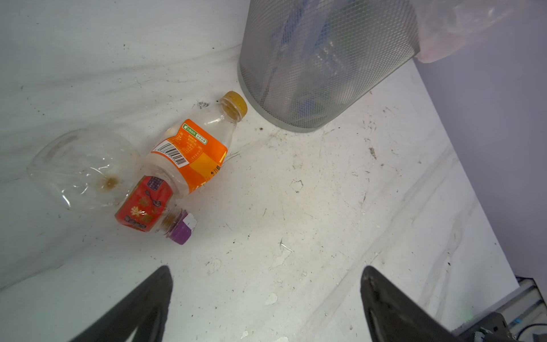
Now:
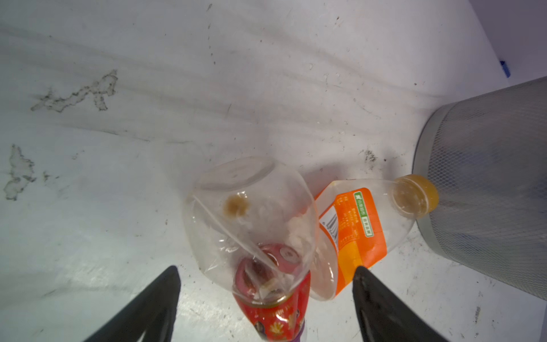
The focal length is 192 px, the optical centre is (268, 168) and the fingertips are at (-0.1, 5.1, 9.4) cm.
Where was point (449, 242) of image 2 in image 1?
[295, 117]
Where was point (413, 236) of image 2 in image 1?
[275, 132]
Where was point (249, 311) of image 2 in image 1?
[121, 216]
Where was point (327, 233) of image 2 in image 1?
[164, 155]
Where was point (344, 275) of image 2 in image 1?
[203, 175]
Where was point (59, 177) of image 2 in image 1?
out of view
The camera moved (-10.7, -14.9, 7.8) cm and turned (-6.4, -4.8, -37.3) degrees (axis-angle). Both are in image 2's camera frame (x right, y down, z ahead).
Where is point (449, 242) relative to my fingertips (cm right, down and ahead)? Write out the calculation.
Same point in image 1: (295, 117)
Lens distortion: small
With the camera's turn undone = (295, 117) rotated by (6.4, 4.8, 37.3) degrees = (345, 127)
Parallax in y = 127 - 242 = -115 px
Pixels from centre = 127 - 168 = -41 px
Depth = (focal length * move down - pixels from centre * move ahead) / parallax = (192 * (-14.9) - (-41) * 7.8) / (-115) = (-2860.8 - (-319.8)) / (-115) = -2541 / (-115) = 22.1 cm
Right of the camera: about 21.0 cm
Down from the camera: about 8.0 cm
From the fingertips = (right, down, depth) - fingertips = (21.0, 8.0, 22.1) - (-0.1, 5.1, 9.4) = (21.1, 2.9, 12.7) cm
Between the fingers? no
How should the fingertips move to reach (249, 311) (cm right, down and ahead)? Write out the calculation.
Same point in image 1: (121, 216)
Lens distortion: small
With the camera's turn undone = (121, 216) rotated by (6.4, 4.8, 37.3) degrees = (151, 105)
Parallax in y = 105 - 311 = -206 px
Pixels from centre = 105 - 168 = -63 px
Depth = (focal length * move down - pixels from centre * move ahead) / parallax = (192 * (-14.9) - (-63) * 7.8) / (-206) = (-2860.8 - (-491.4)) / (-206) = -2369.4 / (-206) = 11.5 cm
Right of the camera: about -1.1 cm
Down from the camera: about 8.0 cm
From the fingertips = (right, down, depth) - fingertips = (-1.1, 8.0, 11.5) - (-0.1, 5.1, 9.4) = (-1.0, 2.9, 2.1) cm
Between the fingers? no
